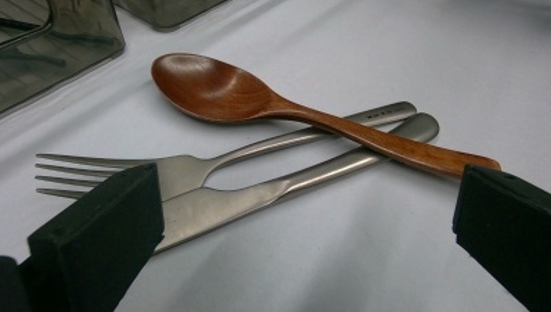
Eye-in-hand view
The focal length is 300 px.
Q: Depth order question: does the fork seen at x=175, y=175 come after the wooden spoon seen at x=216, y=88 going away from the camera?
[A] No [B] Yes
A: [A]
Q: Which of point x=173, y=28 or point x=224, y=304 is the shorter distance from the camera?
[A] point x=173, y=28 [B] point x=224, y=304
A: [B]
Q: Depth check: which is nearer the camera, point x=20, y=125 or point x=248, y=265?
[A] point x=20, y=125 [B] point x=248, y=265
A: [B]
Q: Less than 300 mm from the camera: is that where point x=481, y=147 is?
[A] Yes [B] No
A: [A]
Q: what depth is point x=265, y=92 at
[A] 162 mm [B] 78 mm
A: [A]
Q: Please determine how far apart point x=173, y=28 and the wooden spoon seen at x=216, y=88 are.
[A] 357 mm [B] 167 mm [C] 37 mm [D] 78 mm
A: [D]
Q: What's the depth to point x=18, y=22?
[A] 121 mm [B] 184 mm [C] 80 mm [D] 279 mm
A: [B]
